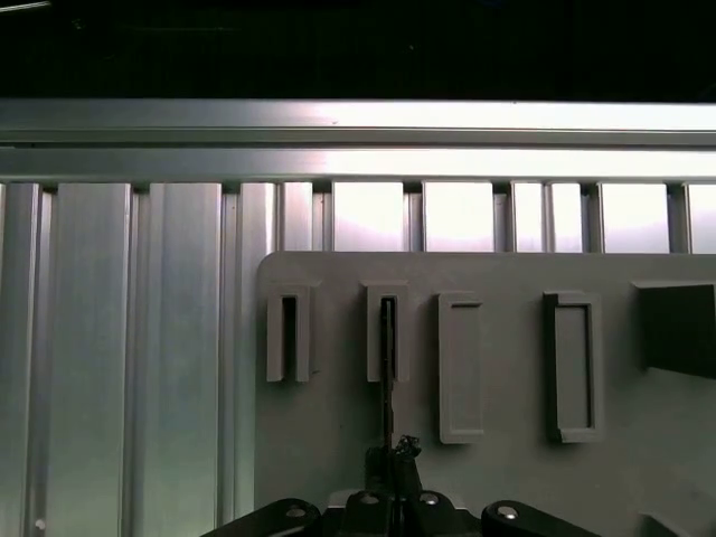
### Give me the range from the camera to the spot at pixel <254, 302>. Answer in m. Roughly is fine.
0.19 m

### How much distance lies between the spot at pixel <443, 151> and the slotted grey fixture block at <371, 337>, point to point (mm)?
87 mm

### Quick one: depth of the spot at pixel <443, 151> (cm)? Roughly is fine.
19 cm

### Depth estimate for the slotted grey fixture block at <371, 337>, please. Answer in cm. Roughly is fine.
17 cm

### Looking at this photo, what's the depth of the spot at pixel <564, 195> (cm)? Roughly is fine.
20 cm

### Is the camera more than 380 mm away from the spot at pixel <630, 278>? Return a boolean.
false

